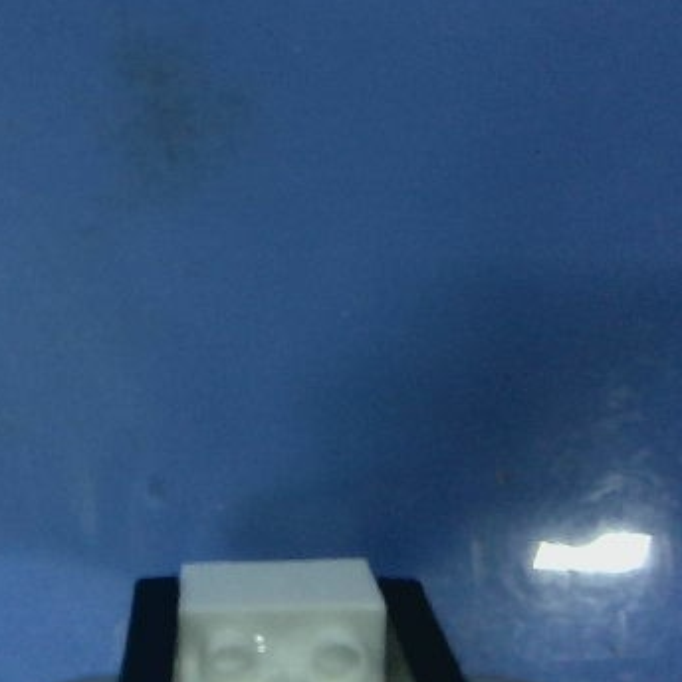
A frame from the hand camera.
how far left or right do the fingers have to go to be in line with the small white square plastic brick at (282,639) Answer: left by 0.1 inches
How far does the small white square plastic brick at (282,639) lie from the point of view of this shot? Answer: about 5.1 inches
